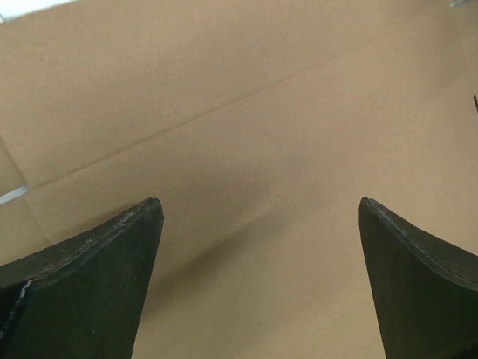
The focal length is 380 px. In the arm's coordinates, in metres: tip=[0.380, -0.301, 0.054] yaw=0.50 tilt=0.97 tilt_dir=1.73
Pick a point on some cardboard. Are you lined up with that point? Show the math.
Cardboard: pixel (254, 88)
Where the gripper would land if lowered straight down: (227, 199)
Gap right in the picture ≈ 0.013 m
Gap up in the picture ≈ 0.055 m
Picture right, in the arm's axes = (cos(yaw), sin(yaw)) = (cos(0.50), sin(0.50)) = (0.878, 0.479)
Picture up, in the arm's axes = (-sin(yaw), cos(yaw)) = (-0.479, 0.878)
Move = gap right × picture right + gap up × picture up = 0.013 × (0.878, 0.479) + 0.055 × (-0.479, 0.878) = (-0.015, 0.055) m
Target = tip + move = (0.380, -0.301) + (-0.015, 0.055) = (0.365, -0.246) m
Distance to move = √((-0.015)² + 0.055²) = 0.057 m
Lined up (within 0.02 m)? 0.057 ≥ 0.02, so no
